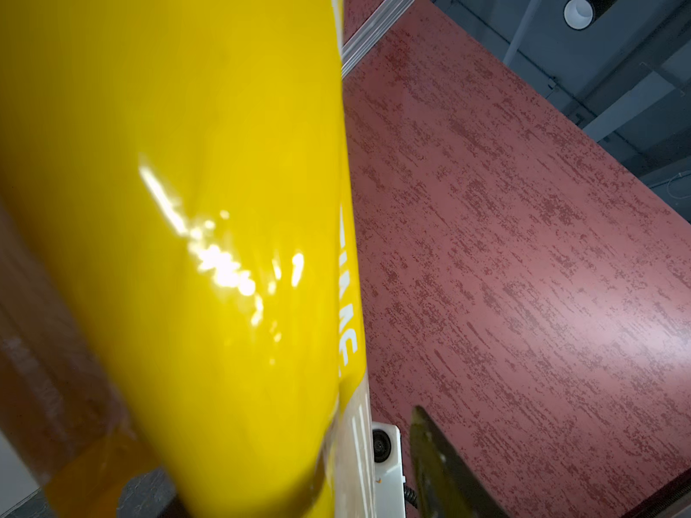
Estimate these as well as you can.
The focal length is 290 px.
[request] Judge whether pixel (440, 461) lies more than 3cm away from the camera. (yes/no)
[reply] yes
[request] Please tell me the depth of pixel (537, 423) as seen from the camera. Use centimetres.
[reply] It's about 59.5cm away.
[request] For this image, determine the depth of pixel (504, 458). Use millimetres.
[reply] That's 602mm.
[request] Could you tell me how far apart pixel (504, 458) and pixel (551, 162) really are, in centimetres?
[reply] That's roughly 56.5cm.
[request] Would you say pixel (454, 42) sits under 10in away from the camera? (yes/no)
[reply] no
